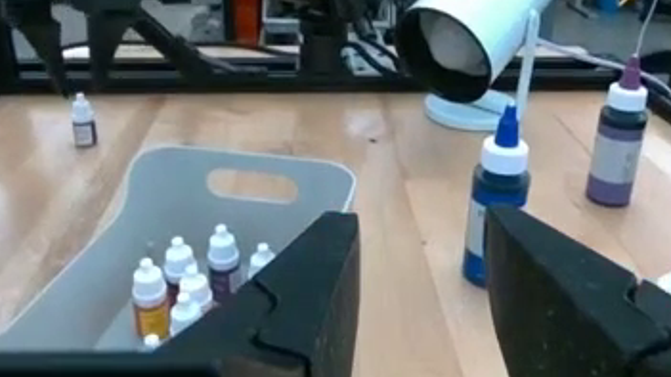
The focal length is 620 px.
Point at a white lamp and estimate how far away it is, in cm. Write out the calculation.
Position in the image: (467, 23)
Endpoints: (408, 13), (536, 45)
Apparent size = sqrt((536 - 408)^2 + (45 - 13)^2) = 132 px
Physical size: about 11.9 cm
Distance from the camera = focal length * physical size / apparent size = 620 * 11.9 / 132 = 55.9 cm
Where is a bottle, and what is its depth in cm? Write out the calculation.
Position in the image: (501, 173)
Endpoints: (471, 192), (526, 200)
Apparent size = sqrt((526 - 471)^2 + (200 - 192)^2) = 56 px
Physical size: about 3.1 cm
Distance from the camera = focal length * physical size / apparent size = 620 * 3.1 / 56 = 34.3 cm
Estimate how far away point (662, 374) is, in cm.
5.5
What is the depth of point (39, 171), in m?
0.50
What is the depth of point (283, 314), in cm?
6.5
